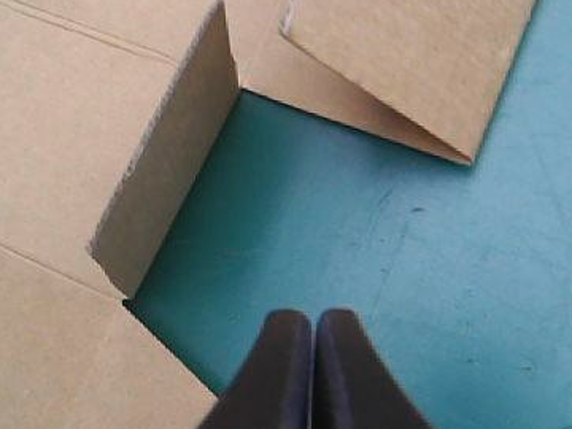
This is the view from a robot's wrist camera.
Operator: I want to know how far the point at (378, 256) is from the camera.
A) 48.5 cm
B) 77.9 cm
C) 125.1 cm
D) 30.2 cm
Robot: D
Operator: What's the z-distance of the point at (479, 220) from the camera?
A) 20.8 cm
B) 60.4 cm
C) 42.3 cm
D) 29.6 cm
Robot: D
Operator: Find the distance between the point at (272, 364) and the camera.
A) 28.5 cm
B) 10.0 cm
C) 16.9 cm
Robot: B
